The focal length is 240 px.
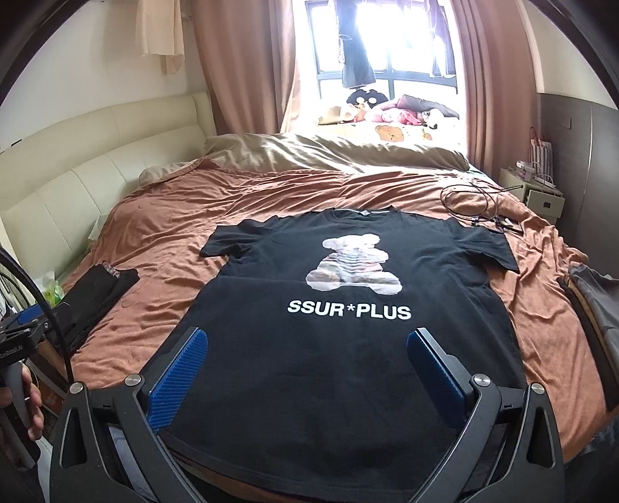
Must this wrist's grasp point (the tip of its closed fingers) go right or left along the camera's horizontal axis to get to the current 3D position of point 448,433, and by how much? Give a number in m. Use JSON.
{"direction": "right", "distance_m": 0.171}

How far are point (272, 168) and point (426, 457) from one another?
1.236 m

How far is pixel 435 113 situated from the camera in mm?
1385

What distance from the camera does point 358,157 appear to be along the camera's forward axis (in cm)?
111.5

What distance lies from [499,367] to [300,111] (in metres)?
1.613

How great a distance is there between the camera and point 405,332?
366 mm

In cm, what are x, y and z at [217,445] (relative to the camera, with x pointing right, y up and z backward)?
(-11.0, -22.4, -22.3)

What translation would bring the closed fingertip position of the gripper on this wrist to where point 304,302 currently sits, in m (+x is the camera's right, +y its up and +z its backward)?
(-0.006, -0.038, -0.320)

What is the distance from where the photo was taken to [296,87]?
4.097 ft

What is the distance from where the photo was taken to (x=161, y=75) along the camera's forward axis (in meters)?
1.028

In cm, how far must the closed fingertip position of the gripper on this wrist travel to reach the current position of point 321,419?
20.9

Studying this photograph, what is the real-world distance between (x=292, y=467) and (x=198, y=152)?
171.9cm

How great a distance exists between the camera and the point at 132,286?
1.811 ft

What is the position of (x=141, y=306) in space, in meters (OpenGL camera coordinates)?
(-0.392, -0.106, -0.480)

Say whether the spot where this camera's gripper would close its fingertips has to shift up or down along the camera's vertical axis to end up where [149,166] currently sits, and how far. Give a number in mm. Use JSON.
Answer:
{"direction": "up", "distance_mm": 524}

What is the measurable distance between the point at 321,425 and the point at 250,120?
68.16 inches

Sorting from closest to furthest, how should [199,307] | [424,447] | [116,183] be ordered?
[424,447]
[199,307]
[116,183]

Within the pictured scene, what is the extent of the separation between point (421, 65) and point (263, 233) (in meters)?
2.031

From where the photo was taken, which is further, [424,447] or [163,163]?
[163,163]

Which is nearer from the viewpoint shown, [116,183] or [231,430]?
[231,430]

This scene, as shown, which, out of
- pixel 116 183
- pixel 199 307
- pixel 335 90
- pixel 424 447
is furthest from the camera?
pixel 335 90

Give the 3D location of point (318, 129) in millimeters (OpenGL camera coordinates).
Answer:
(78, 896, -1499)

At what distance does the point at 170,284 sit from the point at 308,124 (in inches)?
54.99

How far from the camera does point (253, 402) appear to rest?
0.929ft

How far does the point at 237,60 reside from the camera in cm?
118.6

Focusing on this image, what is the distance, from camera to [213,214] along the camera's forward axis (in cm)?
90.1

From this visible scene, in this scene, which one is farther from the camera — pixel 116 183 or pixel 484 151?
pixel 484 151
